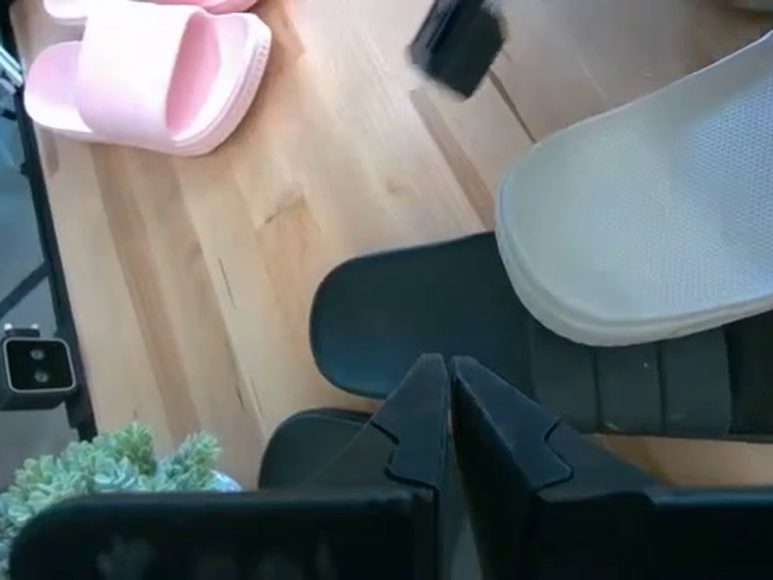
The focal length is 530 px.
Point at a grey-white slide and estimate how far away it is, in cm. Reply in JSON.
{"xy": [725, 200], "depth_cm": 17.1}
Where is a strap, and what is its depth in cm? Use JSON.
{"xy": [134, 33], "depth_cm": 34.9}
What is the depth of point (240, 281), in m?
0.346
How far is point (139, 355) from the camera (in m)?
0.376
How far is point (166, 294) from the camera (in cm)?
37.4
